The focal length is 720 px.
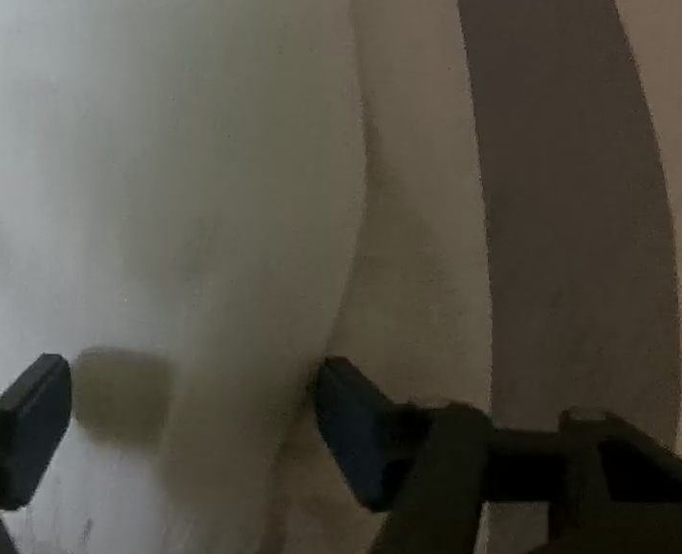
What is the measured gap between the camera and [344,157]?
0.573 feet

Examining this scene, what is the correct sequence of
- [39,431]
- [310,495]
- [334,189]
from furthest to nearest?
[334,189] > [310,495] > [39,431]

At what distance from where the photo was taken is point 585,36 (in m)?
0.186

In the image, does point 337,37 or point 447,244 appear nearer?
point 447,244

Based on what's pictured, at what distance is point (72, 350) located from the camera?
161 mm

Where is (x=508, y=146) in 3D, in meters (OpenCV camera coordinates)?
(0.042, -0.031, 0.173)

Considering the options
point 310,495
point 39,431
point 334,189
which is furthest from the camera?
point 334,189

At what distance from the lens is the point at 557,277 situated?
158mm

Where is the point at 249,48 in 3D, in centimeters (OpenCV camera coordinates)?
(-2.4, -6.3, 19.0)

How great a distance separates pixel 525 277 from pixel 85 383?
0.104 m

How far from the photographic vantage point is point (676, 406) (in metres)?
0.145

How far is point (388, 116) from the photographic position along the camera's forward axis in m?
0.180

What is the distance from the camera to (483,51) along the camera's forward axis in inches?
7.33

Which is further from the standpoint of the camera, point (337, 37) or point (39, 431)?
point (337, 37)

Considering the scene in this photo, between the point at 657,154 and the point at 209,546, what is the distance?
141 mm

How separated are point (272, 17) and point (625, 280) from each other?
0.391ft

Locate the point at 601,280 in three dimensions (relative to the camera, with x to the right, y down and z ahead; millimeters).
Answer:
(60, 2, 157)

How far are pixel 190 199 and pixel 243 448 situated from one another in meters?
0.062

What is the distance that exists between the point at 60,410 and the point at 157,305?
0.145ft

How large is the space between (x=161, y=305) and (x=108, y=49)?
84 mm

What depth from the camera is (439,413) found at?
3.97 inches

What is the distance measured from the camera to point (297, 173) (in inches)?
6.81
